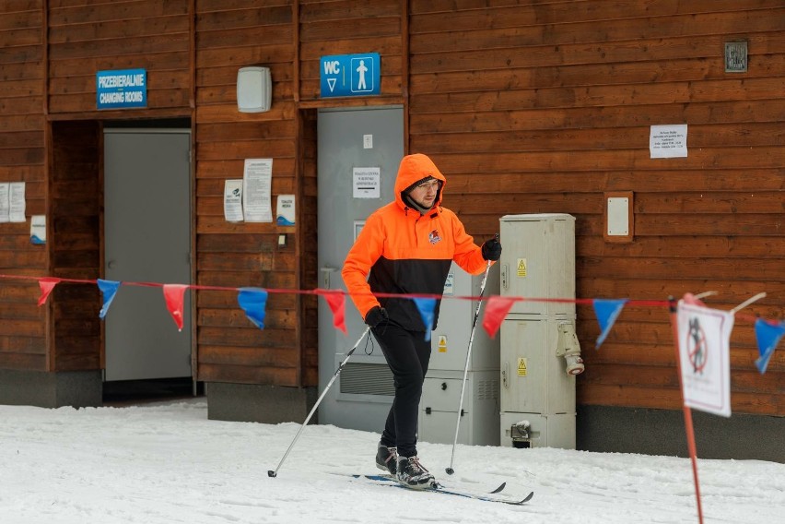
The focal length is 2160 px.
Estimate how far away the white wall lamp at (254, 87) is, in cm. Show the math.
Edge pixels: (254, 66), (254, 113)
Real size ~ 36.3 cm
Apparent size = 113 - 66 = 47 px
Depth = focal length * real size / apparent size = 2160 * 36.3 / 47 = 1668.3 cm
